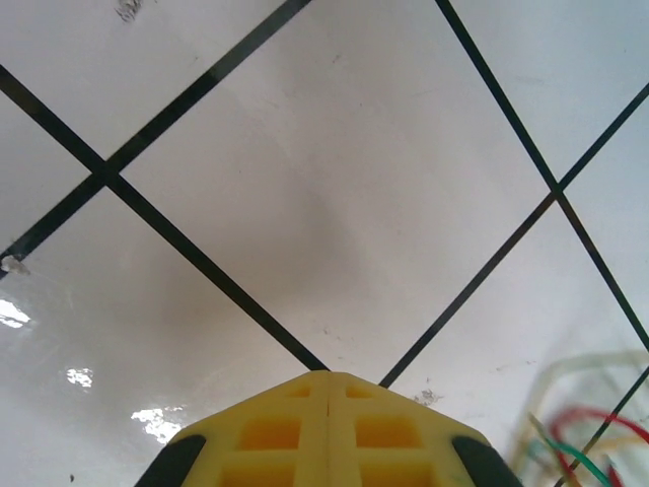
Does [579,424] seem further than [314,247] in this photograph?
Yes

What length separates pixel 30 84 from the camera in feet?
0.283

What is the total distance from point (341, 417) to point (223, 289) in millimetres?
51

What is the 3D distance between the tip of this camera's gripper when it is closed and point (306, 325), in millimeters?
26

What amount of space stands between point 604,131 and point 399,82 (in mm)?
85

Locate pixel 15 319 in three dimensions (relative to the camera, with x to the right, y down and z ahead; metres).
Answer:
(-0.071, 0.017, 0.092)

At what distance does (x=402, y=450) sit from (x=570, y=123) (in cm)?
12.9

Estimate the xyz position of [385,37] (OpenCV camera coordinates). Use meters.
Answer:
(0.018, -0.058, 0.111)

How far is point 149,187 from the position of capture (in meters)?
0.097

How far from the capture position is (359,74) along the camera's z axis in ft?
0.362

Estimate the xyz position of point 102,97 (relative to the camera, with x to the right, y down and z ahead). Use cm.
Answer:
(-5.0, -3.4, 9.1)

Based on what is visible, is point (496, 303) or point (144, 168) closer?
point (144, 168)

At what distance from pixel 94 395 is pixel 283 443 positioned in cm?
5.7

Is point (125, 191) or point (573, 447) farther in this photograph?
point (573, 447)

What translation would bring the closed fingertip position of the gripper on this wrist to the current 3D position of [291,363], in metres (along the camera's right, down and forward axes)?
(-0.010, 0.000, 0.023)

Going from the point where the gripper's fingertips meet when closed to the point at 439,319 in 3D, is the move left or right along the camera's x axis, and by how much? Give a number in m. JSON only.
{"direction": "right", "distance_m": 0.037}

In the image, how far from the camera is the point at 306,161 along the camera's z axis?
4.29 inches

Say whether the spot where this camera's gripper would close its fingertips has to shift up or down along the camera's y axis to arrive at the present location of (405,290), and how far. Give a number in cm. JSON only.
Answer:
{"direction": "up", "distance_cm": 2.0}

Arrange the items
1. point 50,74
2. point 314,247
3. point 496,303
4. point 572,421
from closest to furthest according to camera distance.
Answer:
point 50,74, point 314,247, point 496,303, point 572,421

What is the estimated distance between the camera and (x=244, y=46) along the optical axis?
0.099 metres

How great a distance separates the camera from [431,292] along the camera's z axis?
12.9cm

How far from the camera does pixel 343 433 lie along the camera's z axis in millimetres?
65

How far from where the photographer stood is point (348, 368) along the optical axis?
4.84 inches

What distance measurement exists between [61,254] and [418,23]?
11.2 cm

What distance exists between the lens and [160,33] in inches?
3.66

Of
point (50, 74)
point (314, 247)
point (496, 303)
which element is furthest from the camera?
point (496, 303)
